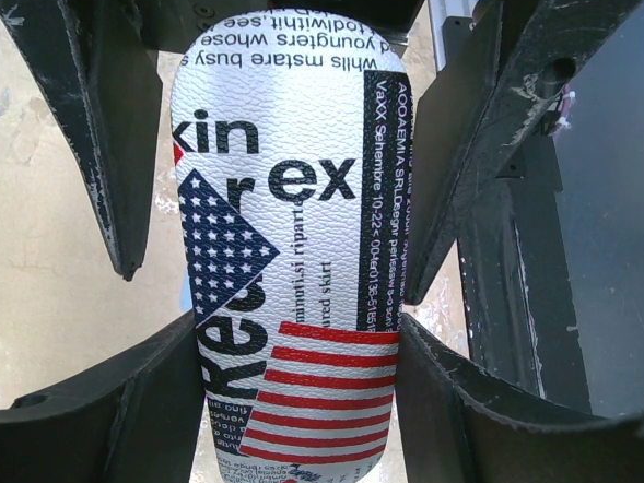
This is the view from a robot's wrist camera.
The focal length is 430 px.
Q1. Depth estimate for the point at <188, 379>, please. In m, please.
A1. 0.115 metres

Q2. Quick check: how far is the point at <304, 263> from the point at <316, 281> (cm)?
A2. 0.6 centimetres

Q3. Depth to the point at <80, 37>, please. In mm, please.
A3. 94 millimetres

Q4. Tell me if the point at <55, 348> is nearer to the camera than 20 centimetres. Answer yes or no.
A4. no

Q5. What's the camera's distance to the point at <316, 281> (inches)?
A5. 4.4 inches

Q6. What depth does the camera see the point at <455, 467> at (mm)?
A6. 76 millimetres

